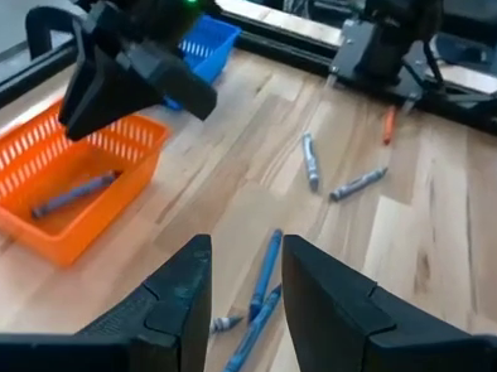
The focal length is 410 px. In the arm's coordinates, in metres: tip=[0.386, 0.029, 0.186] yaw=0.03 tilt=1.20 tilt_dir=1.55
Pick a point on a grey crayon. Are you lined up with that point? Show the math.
Grey crayon: pixel (371, 177)
Going straight down, the gripper lands: below the picture
Gap right in the picture: about 0.182 m
Gap up in the picture: about 0.262 m
Picture right, in the arm's axes = (cos(yaw), sin(yaw)) = (cos(0.03), sin(0.03)) = (1.000, 0.030)
Picture up, in the arm's axes = (-sin(yaw), cos(yaw)) = (-0.030, 1.000)
Move = gap right * picture right + gap up * picture up = 0.182 * (1.000, 0.030) + 0.262 * (-0.030, 1.000) = (0.174, 0.267) m
Target = tip + move = (0.386, 0.029) + (0.174, 0.267) = (0.560, 0.296) m
Length of the move = sqrt(0.174^2 + 0.267^2) = 0.319 m
Lined up (within 0.02 m)? 0.319 >= 0.02, so no
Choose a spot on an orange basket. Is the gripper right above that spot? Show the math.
Orange basket: pixel (32, 164)
Going straight down, the gripper lands: below the picture
Gap right in the picture: about -0.155 m
Gap up in the picture: about 0.221 m
Picture right, in the arm's axes = (cos(yaw), sin(yaw)) = (cos(0.03), sin(0.03)) = (1.000, 0.030)
Picture up, in the arm's axes = (-sin(yaw), cos(yaw)) = (-0.030, 1.000)
Move = gap right * picture right + gap up * picture up = -0.155 * (1.000, 0.030) + 0.221 * (-0.030, 1.000) = (-0.162, 0.216) m
Target = tip + move = (0.386, 0.029) + (-0.162, 0.216) = (0.224, 0.245) m
Length of the move = sqrt((-0.162)^2 + 0.216^2) = 0.270 m
Lined up (within 0.02 m)? 0.270 >= 0.02, so no
